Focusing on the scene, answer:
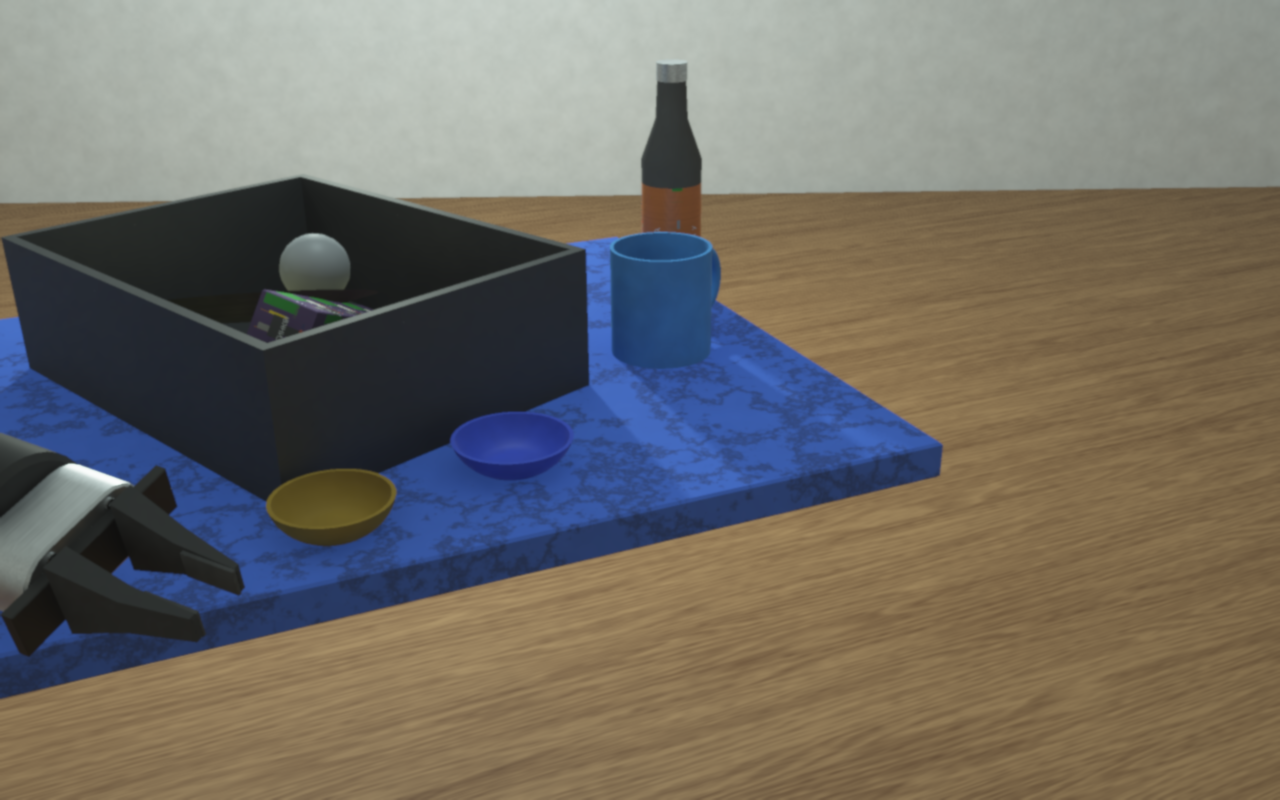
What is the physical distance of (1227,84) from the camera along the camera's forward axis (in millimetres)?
4023

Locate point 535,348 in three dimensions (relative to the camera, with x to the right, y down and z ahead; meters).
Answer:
(-0.084, -0.041, 1.004)

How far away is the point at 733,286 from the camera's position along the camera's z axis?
3.245m

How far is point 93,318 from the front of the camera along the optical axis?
982mm

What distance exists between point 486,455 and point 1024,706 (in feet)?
3.322

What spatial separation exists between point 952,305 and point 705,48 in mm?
1336

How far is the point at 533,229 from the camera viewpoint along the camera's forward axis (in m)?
3.750

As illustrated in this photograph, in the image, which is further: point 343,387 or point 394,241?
point 394,241

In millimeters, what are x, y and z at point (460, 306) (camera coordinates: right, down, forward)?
(-134, -70, 932)

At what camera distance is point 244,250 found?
48.35 inches

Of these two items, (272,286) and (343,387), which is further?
(272,286)

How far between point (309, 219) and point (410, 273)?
161 mm

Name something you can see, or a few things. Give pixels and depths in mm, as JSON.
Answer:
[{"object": "bowl", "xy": [332, 506], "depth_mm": 858}]

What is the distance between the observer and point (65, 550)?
1.649ft

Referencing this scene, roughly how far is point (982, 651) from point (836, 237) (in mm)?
2065

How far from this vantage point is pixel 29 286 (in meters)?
1.052

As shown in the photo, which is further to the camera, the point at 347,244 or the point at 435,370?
the point at 347,244

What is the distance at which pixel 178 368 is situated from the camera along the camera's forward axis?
2.976 ft
